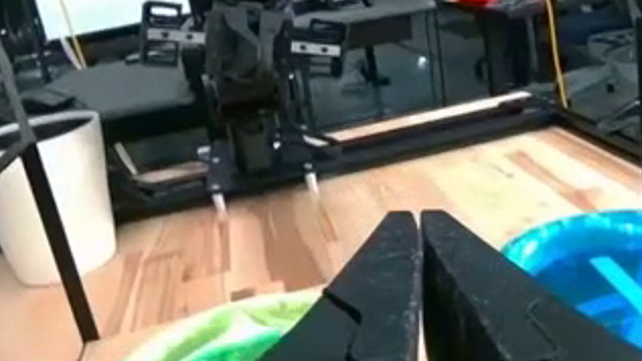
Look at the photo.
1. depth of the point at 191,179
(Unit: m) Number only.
0.802
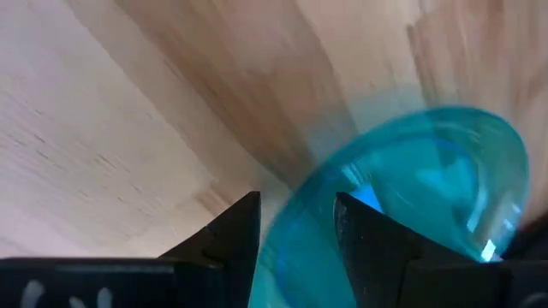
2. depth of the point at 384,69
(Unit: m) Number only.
0.112
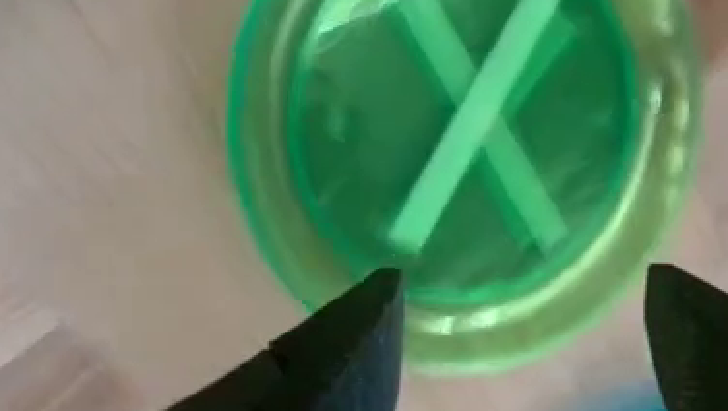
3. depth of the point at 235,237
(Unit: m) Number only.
0.190
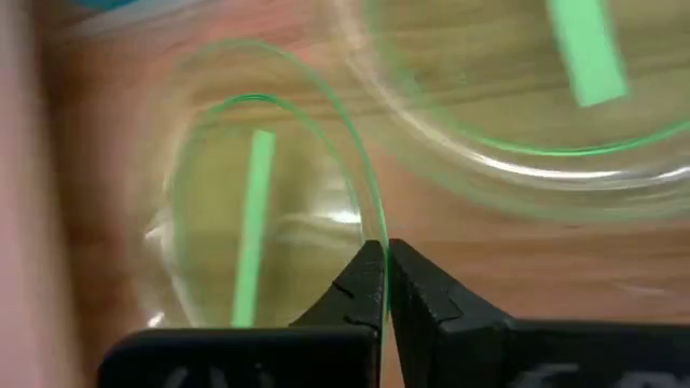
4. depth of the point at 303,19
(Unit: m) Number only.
0.147
